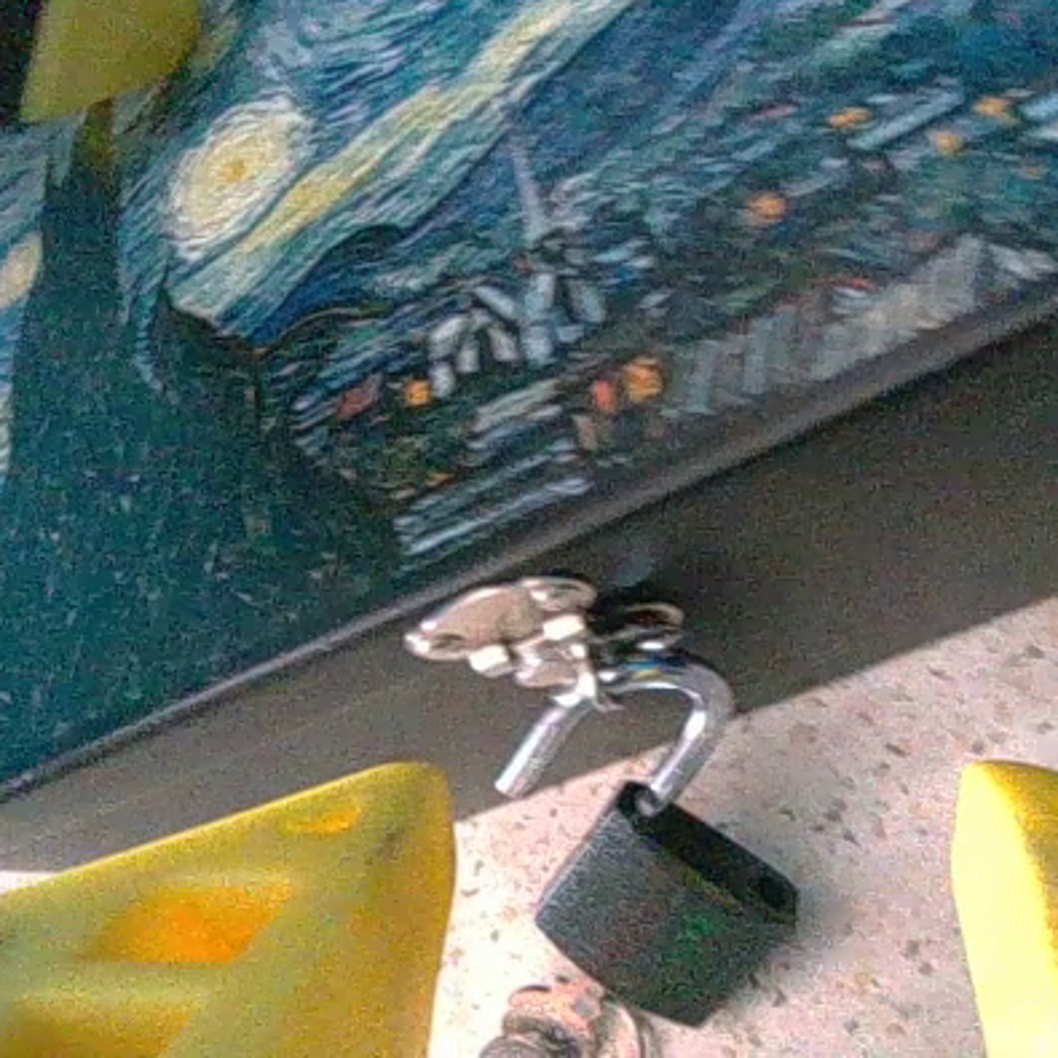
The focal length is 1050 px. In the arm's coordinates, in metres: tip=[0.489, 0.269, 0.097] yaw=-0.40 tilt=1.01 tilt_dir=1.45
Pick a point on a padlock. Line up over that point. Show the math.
Padlock: pixel (662, 909)
Spot straight below the gripper: (919, 885)
Error right in the picture ≈ -0.031 m
Error up in the picture ≈ -0.003 m
Picture right, in the arm's axes = (cos(yaw), sin(yaw)) = (cos(-0.40), sin(-0.40)) = (0.921, -0.389)
Picture up, in the arm's axes = (-sin(yaw), cos(yaw)) = (0.389, 0.921)
Move = error right * picture right + error up * picture up = -0.031 * (0.921, -0.389) + (-0.003) * (0.389, 0.921) = (-0.030, 0.009) m
Target = tip + move = (0.489, 0.269) + (-0.030, 0.009) = (0.459, 0.278) m
Distance to move = sqrt((-0.030)^2 + 0.009^2) = 0.031 m
Already lined up (within 0.02 m)? 0.031 >= 0.02, so no
